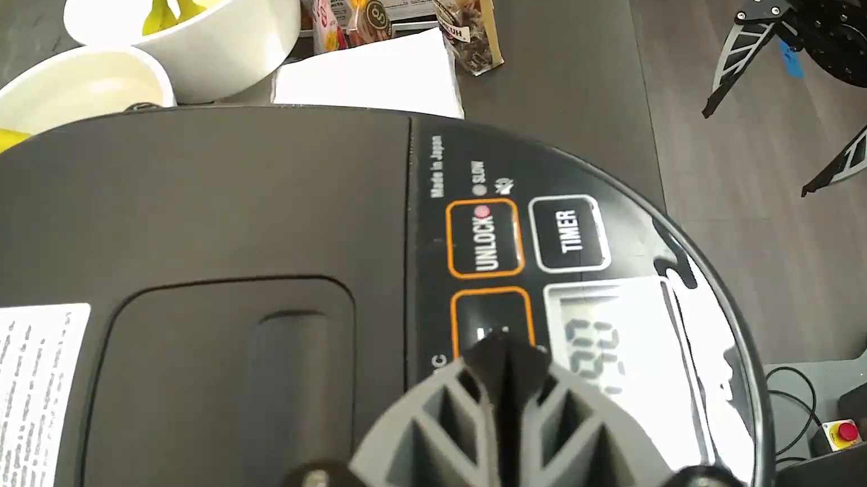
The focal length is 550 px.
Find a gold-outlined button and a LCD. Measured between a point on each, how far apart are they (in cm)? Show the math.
Gold-outlined button: at (487, 325), depth ≈ 12.1 cm
LCD: at (604, 345), depth ≈ 12.1 cm
Offset across the image ≈ 2.6 cm
Depth offset = 12.1 - 12.1 = 0.0 cm
Straight-line distance = sqrt(offset across the image^2 + depth offset^2) = sqrt(2.6^2 + 0.0^2) = 2.6 cm
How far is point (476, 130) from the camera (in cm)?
15.8
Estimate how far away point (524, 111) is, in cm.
58.7
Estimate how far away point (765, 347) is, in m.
1.29
